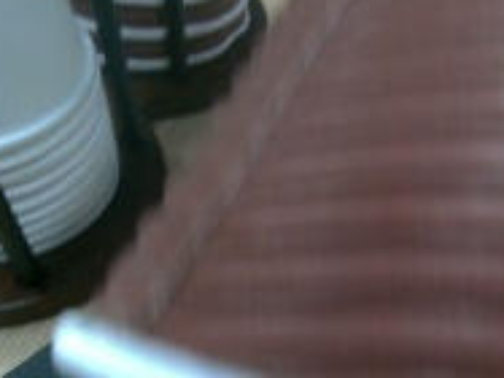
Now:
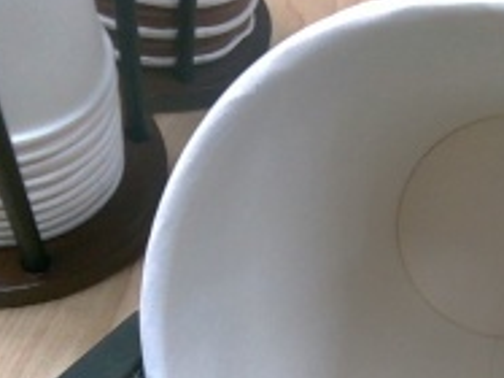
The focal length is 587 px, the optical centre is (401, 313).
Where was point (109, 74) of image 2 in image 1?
[89, 72]
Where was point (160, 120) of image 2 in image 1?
[157, 125]
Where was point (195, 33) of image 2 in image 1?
[186, 32]
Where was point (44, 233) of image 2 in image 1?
[37, 246]
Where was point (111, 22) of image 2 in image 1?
[92, 25]
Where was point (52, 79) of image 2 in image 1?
[24, 79]
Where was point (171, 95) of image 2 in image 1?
[166, 99]
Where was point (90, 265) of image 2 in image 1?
[88, 277]
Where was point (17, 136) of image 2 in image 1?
out of view
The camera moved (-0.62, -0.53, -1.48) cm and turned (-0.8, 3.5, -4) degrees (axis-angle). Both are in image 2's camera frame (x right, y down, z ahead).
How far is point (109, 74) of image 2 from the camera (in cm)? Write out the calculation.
Match in image 1: (89, 72)
Lens distortion: small
Corrected for the turn = (89, 72) rotated by (0.8, -3.5, 4) degrees = (58, 30)
Shift in x = 58 - 109 = -51 px
Pixels from centre = 58 - 401 = -343 px
Depth = (focal length · move right - pixels from centre · move ahead) / shift = (587 · (-0.62) - (-343) · (-1.48)) / (-51) = (-363.94 - 507.64) / (-51) = -871.58 / (-51) = 17.1 cm
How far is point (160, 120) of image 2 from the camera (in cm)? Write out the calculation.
Match in image 1: (157, 125)
Lens distortion: small
Corrected for the turn = (157, 125) rotated by (0.8, -3.5, 4) degrees = (127, 92)
Shift in x = 127 - 160 = -33 px
Pixels from centre = 127 - 401 = -274 px
Depth = (focal length · move right - pixels from centre · move ahead) / shift = (587 · (-0.62) - (-274) · (-1.48)) / (-33) = (-363.94 - 405.52) / (-33) = -769.46 / (-33) = 23.3 cm
